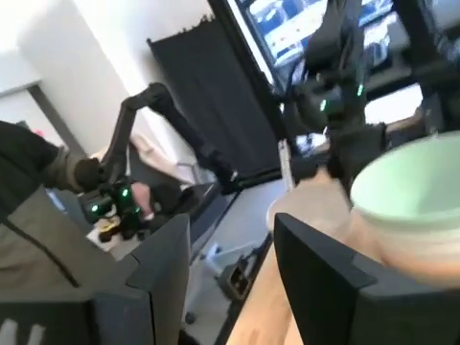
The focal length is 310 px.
| end effector to the bowl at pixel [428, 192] axial | 23 cm |
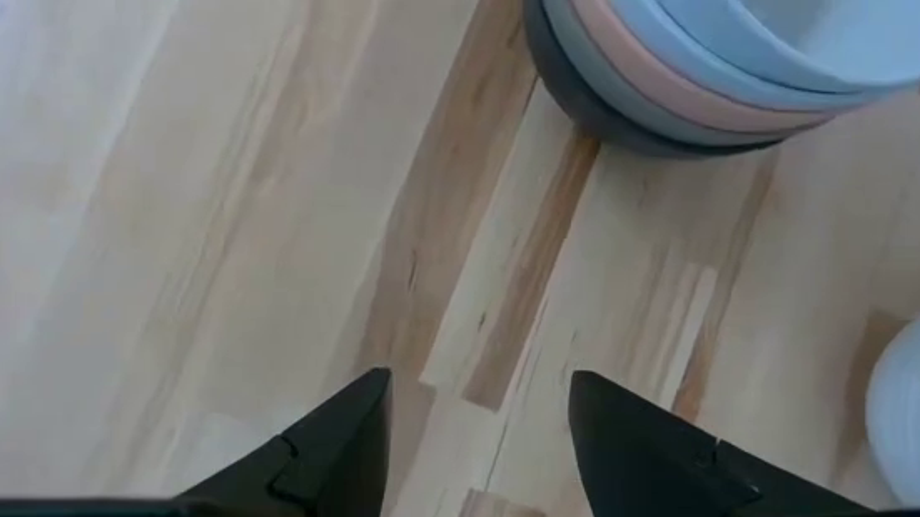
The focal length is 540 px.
| end effector to the white bowl at pixel [832, 45] axial | 7 cm |
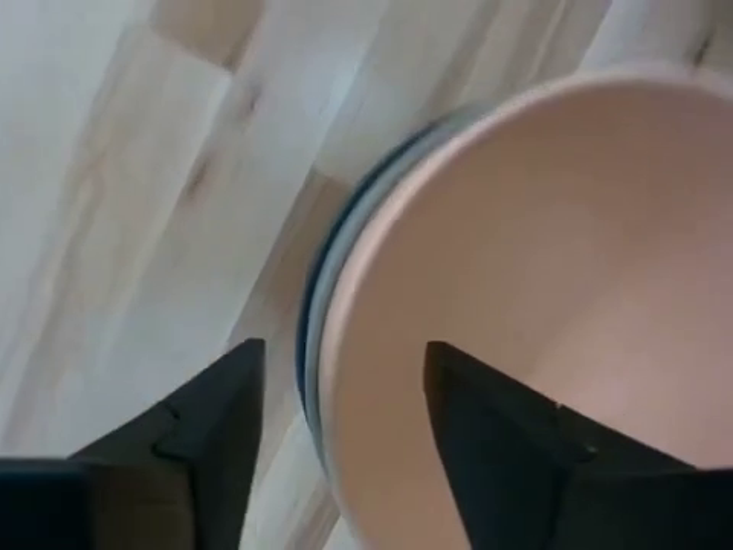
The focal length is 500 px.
| end effector to the peach-orange bowl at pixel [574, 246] axial | 8 cm |
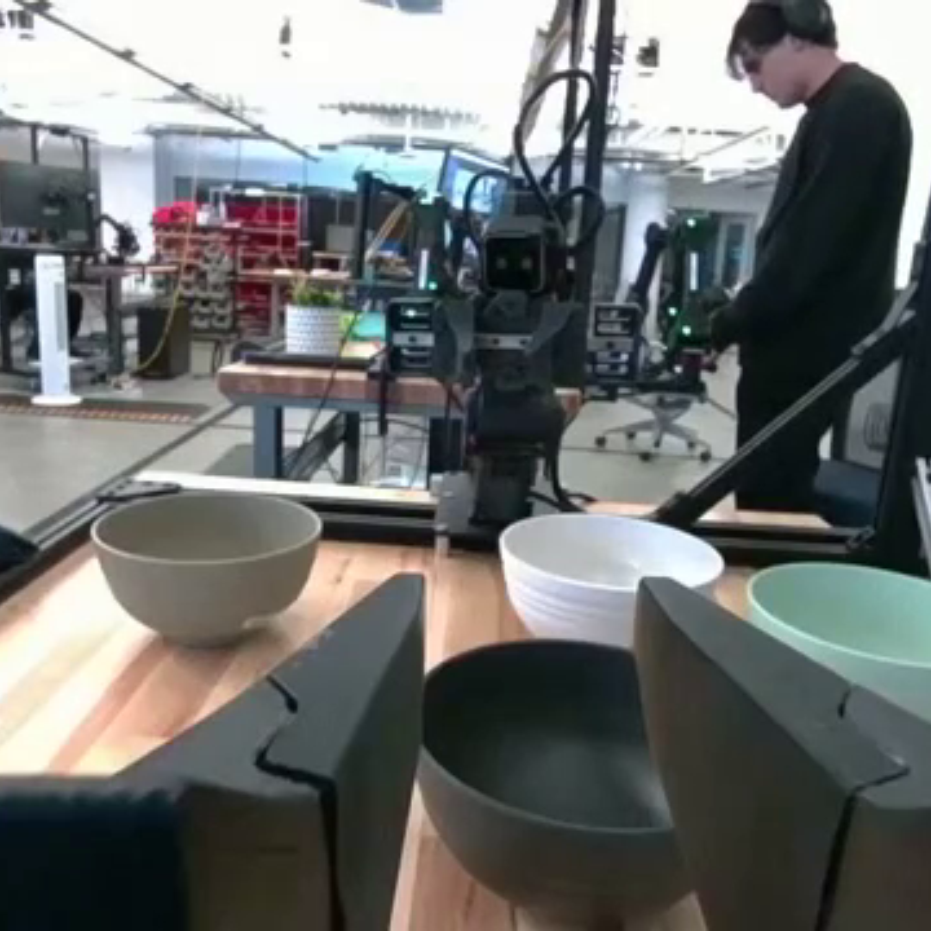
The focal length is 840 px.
| end effector to the black bowl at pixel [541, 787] axial | 22 cm |
